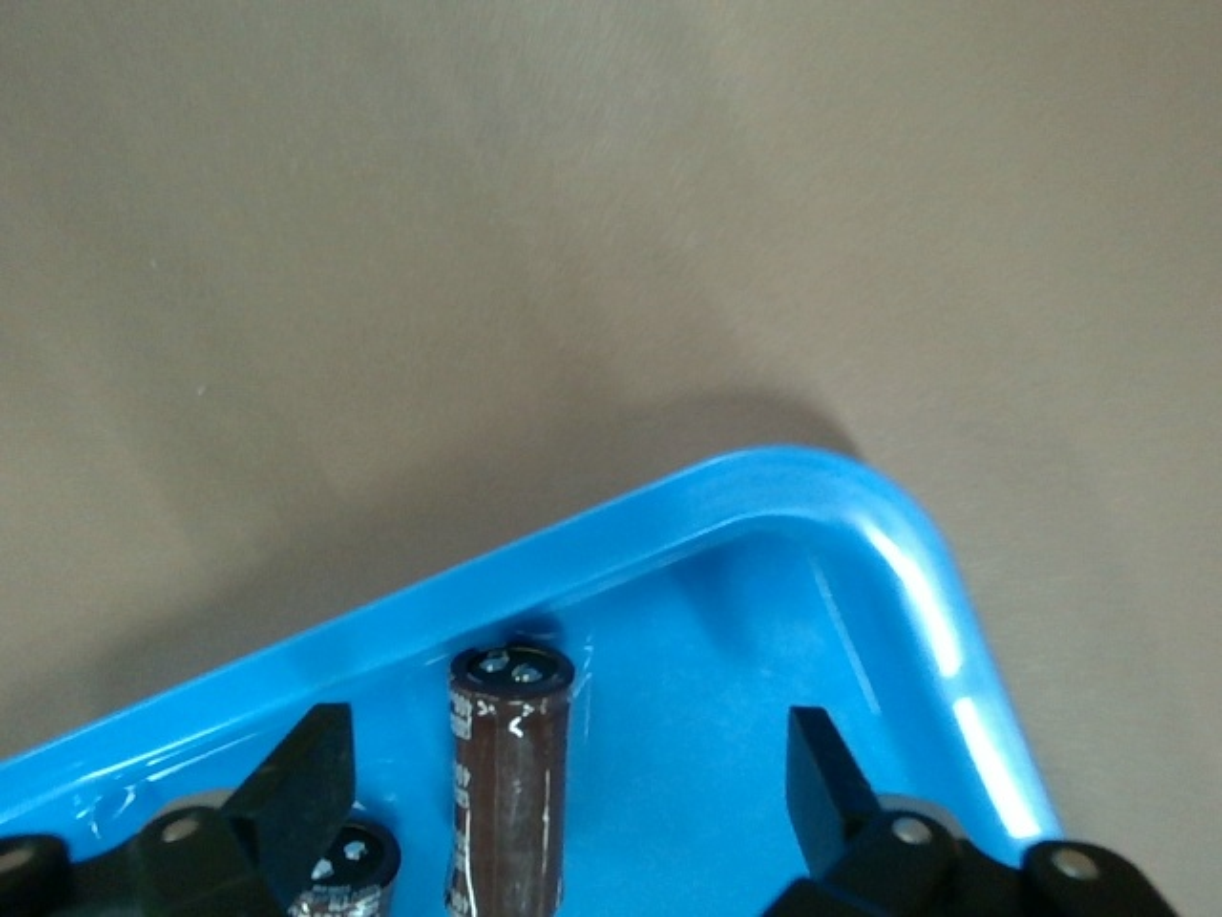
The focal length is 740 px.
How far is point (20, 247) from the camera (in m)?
0.185
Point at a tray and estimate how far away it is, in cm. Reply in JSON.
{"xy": [766, 581], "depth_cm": 17.7}
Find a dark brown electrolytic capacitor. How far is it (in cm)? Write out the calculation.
Location: (510, 698)
Edges: (454, 780), (563, 781)
Size in pixels = sqrt((563 - 454)**2 + (781 - 780)**2) = 109 px
True size ~ 2.5 cm
Distance = focal length * true size / size in pixels = 740 * 2.5 / 109 = 17.0 cm
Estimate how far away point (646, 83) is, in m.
0.163
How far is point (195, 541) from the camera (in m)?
0.193
